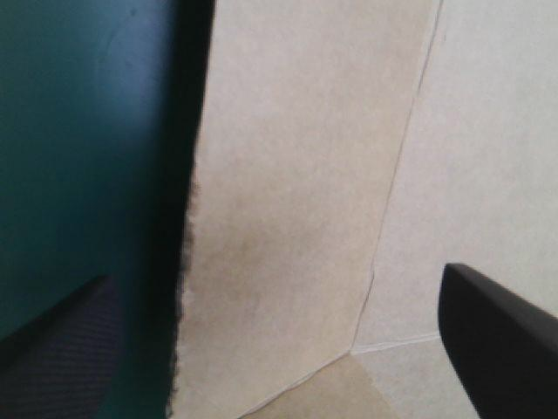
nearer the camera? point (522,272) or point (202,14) point (202,14)
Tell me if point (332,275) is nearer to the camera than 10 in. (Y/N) Y
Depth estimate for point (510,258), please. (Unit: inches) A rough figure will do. 9
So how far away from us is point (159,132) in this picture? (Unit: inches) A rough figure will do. 5
